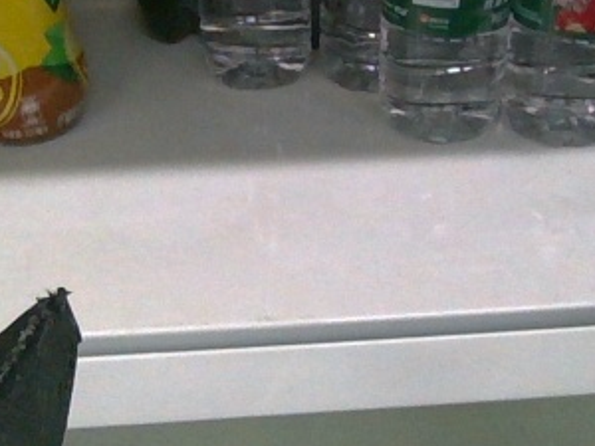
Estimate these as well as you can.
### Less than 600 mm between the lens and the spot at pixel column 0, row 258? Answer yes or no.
yes

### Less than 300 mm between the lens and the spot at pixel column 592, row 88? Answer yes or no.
no

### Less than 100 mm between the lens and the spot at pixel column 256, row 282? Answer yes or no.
no

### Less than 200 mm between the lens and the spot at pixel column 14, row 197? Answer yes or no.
no

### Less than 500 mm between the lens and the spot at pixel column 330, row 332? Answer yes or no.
yes

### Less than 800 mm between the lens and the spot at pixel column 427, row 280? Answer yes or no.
yes

